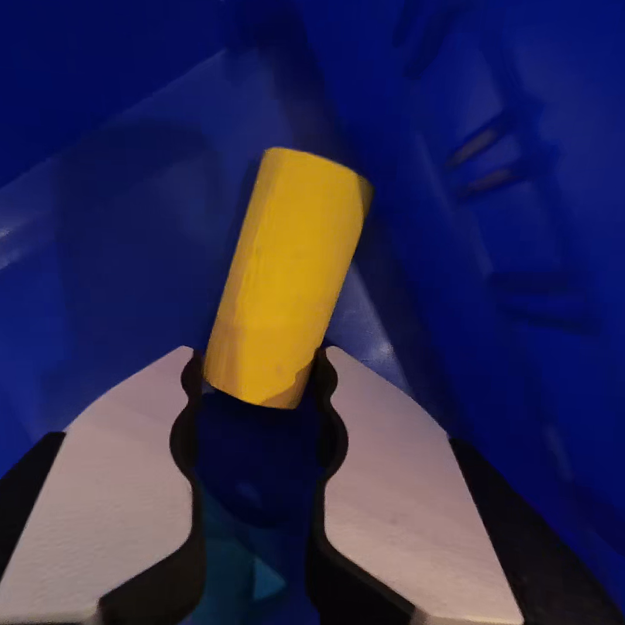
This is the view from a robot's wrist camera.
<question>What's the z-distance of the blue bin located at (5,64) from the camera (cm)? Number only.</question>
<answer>10.5</answer>
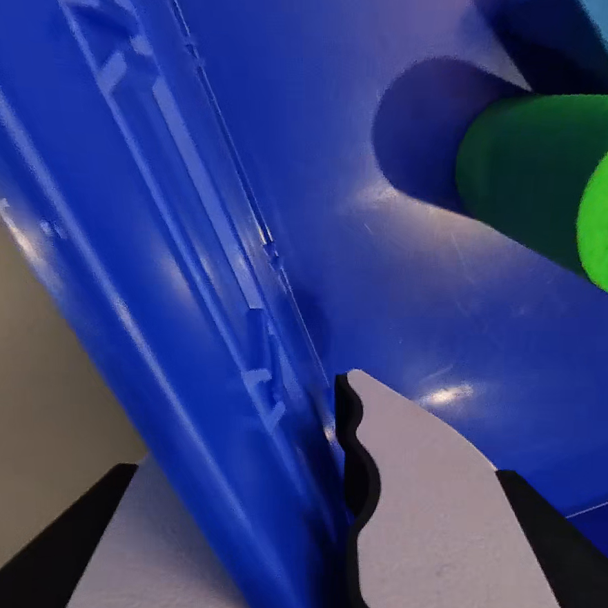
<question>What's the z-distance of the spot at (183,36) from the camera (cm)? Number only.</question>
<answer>12.9</answer>
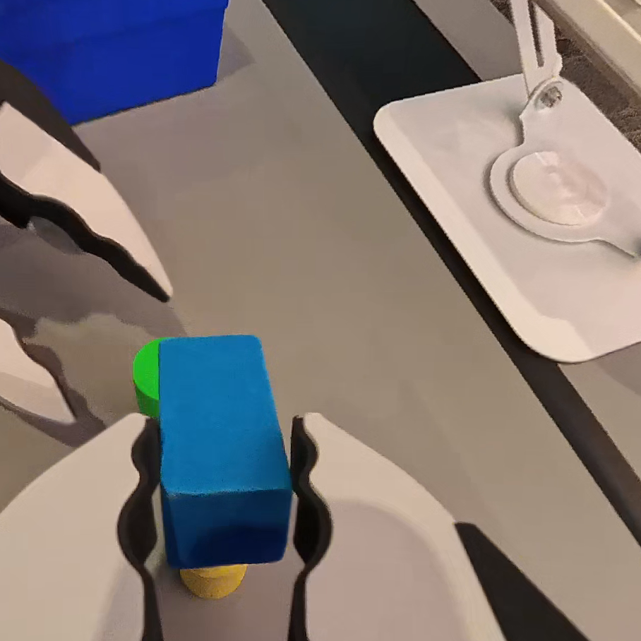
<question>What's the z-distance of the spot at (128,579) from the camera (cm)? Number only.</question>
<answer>7.3</answer>
